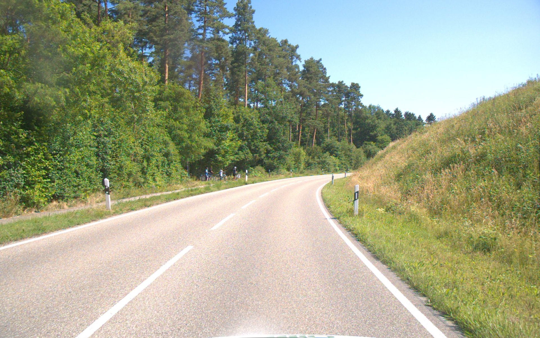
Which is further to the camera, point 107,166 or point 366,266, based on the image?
point 107,166

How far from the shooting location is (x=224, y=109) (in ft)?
197

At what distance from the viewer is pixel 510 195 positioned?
412 inches

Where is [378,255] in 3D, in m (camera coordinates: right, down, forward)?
(1.85, 1.52, 8.08)

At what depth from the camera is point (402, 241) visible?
8659 millimetres

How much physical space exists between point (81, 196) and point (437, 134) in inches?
758

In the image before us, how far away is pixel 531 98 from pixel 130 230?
14560 millimetres

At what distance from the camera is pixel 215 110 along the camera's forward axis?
5610cm

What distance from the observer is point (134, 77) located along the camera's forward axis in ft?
84.1

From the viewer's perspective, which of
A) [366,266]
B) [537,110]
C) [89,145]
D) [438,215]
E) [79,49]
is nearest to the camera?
[366,266]

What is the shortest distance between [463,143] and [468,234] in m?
7.58

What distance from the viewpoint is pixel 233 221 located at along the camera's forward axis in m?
12.5

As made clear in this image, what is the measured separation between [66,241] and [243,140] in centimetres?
6286

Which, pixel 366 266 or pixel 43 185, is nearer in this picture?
pixel 366 266

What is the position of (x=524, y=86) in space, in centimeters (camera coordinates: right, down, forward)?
(1094, -333, 1984)

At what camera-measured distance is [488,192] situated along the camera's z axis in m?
12.0

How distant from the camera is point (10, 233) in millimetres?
9208

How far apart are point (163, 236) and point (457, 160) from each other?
11330 millimetres

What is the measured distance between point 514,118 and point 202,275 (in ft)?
45.9

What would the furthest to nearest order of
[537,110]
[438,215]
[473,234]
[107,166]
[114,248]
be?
[107,166] → [537,110] → [438,215] → [473,234] → [114,248]

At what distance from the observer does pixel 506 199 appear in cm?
1058

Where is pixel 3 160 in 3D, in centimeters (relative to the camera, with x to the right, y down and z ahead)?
(-881, -16, 1476)

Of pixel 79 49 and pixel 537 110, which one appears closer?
pixel 537 110
